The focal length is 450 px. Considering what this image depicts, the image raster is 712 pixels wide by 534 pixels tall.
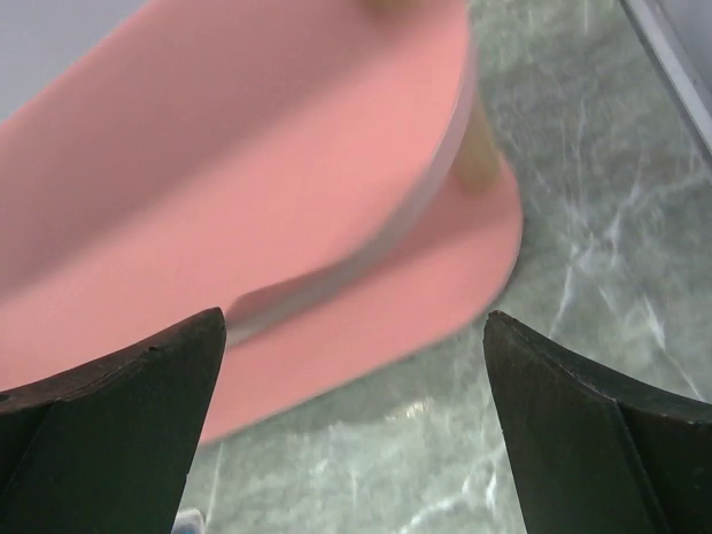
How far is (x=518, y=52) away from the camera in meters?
0.345

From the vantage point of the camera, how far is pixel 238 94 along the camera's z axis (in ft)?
0.618

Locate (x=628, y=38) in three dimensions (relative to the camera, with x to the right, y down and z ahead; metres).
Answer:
(0.194, -0.163, 0.313)

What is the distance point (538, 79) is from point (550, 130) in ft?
0.145

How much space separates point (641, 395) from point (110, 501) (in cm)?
10.1

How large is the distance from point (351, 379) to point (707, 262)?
24.3 centimetres

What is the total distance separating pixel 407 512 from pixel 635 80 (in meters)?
0.334

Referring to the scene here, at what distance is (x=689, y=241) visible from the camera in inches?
10.56

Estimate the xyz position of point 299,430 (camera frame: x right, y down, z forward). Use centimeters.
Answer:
(-4.4, 12.5, 34.8)

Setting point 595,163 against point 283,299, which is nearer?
point 283,299

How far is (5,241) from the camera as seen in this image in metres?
0.227

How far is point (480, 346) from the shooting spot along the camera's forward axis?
1.004 ft

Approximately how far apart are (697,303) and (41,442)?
1.030 ft

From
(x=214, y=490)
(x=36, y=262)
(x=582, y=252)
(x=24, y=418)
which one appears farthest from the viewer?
(x=214, y=490)

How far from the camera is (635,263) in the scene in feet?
0.912

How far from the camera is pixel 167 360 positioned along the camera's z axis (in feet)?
0.361

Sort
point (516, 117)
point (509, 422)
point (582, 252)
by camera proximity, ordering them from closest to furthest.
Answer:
1. point (509, 422)
2. point (582, 252)
3. point (516, 117)

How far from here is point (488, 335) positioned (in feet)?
0.477

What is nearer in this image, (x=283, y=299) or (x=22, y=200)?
(x=283, y=299)

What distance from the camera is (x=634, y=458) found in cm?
6.4

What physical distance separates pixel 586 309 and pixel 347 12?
226 mm

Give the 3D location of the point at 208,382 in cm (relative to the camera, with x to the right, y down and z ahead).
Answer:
(-4.4, 3.5, 13.7)
